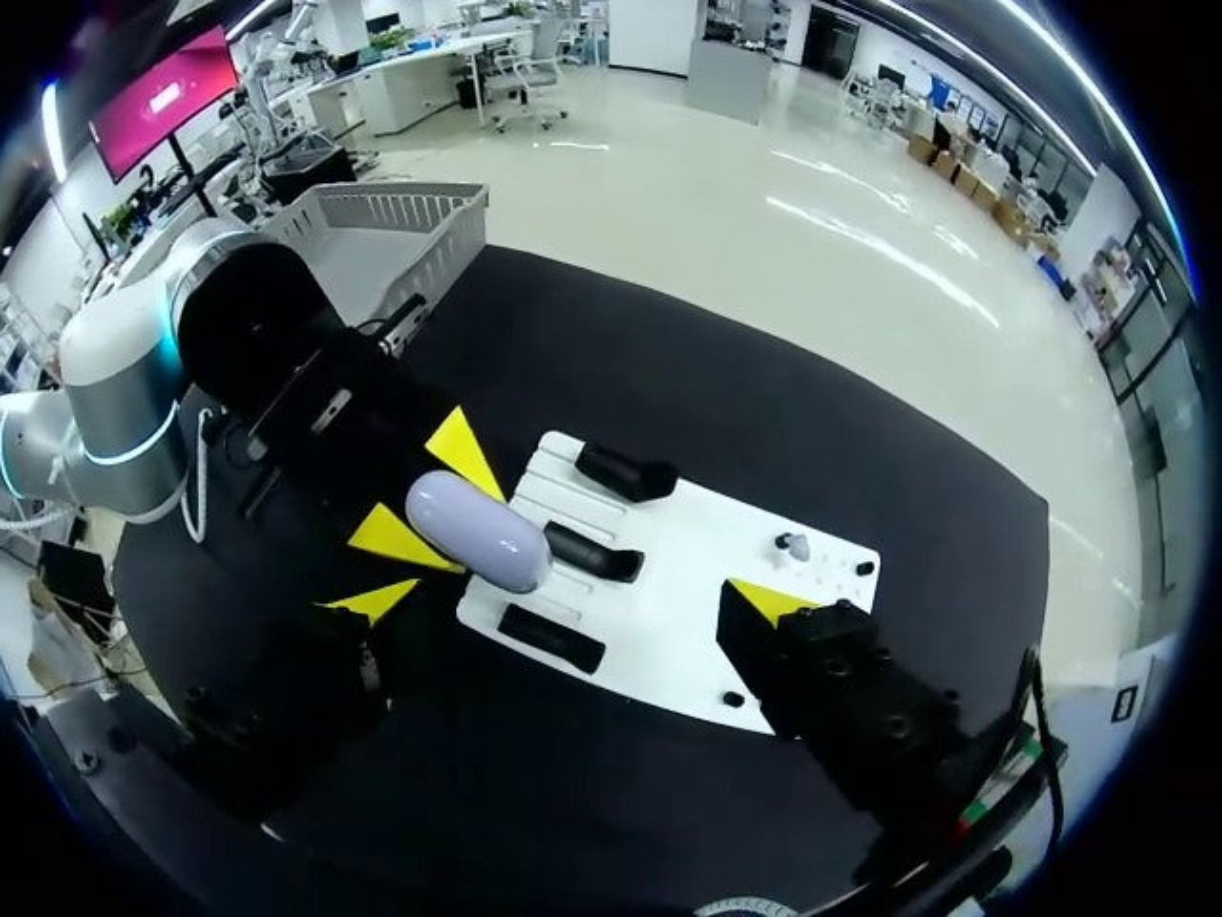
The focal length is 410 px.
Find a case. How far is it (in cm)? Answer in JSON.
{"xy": [478, 535], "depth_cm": 11.2}
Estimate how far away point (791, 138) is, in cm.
241.0
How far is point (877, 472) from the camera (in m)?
0.301
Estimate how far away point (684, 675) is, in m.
0.233
